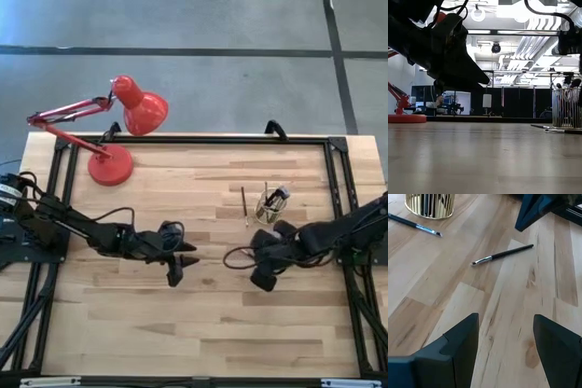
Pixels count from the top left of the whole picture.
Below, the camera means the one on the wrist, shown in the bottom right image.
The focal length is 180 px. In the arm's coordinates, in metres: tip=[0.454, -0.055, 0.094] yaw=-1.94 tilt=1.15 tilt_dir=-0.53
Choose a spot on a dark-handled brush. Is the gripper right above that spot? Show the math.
Dark-handled brush: at (392, 216)
Where the gripper would land: (475, 369)
Gap right in the picture ≈ -0.147 m
Gap up in the picture ≈ 0.193 m
Picture right, in the arm's axes = (cos(yaw), sin(yaw)) = (cos(-1.94), sin(-1.94)) = (-0.361, -0.933)
Picture up, in the arm's axes = (-sin(yaw), cos(yaw)) = (0.933, -0.361)
Move = gap right × picture right + gap up × picture up = -0.147 × (-0.361, -0.933) + 0.193 × (0.933, -0.361) = (0.233, 0.067) m
Goal = tip + move = (0.454, -0.055) + (0.233, 0.067) = (0.687, 0.012) m
Distance to move = √(0.233² + 0.067²) = 0.242 m
Lined up (within 0.02 m)? 0.242 ≥ 0.02, so no
